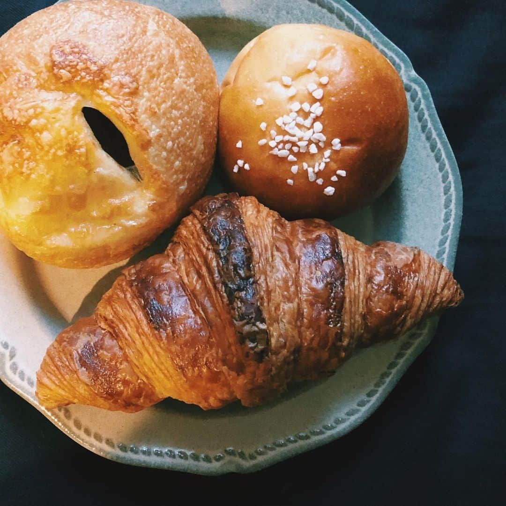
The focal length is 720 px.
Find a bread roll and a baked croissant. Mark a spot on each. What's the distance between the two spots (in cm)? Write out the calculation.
Bread roll: pixel (335, 121), depth ≈ 28.0 cm
Baked croissant: pixel (240, 312), depth ≈ 26.2 cm
Offset in the image plane ≈ 8.2 cm
Depth offset = 28.0 - 26.2 = 1.8 cm
Total distance = √(offset in the image plane² + depth offset²) = √(8.2² + 1.8²) = 8.4 cm
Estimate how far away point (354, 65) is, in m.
0.281
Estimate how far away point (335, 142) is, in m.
0.281
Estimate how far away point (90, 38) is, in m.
0.267
